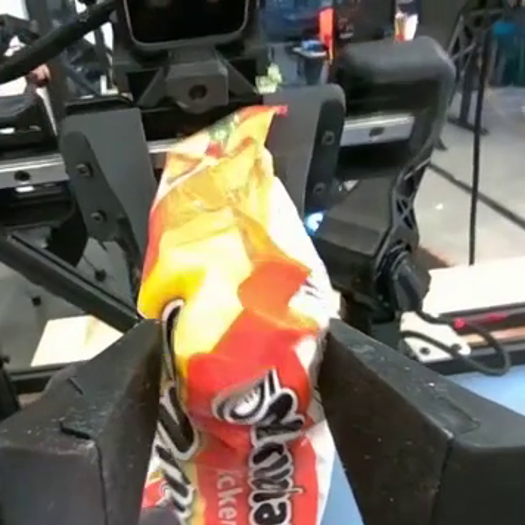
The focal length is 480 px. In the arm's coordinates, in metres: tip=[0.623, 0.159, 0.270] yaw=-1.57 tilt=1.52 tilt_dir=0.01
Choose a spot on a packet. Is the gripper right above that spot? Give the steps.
Packet: pixel (229, 280)
Going straight down, the gripper lands at: (249, 342)
Gap right in the image ≈ -0.003 m
Gap up in the image ≈ -0.007 m, ignoring height (the point only appears above the landing spot because of the viewpoint)
Image right, in the arm's axes = (cos(yaw), sin(yaw)) = (cos(-1.57), sin(-1.57)) = (0.001, -1.000)
Image up, in the arm's axes = (-sin(yaw), cos(yaw)) = (1.000, 0.001)
Move = gap right × image right + gap up × image up = -0.003 × (0.001, -1.000) + (-0.007) × (1.000, 0.001) = (-0.007, 0.003) m
Target = tip + move = (0.623, 0.159) + (-0.007, 0.003) = (0.616, 0.162) m
Distance to move = √((-0.007)² + 0.003²) = 0.008 m
Lined up (within 0.02 m)? 0.008 < 0.02, so yes
